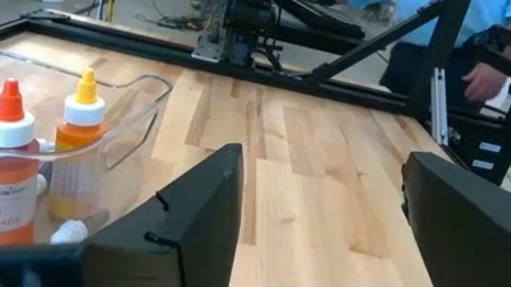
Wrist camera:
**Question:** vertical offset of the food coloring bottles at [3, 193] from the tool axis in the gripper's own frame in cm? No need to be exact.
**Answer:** down 10

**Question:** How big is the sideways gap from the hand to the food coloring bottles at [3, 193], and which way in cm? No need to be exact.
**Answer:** left 20

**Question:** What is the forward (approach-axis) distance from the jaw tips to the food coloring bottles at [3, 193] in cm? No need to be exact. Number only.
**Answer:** 13

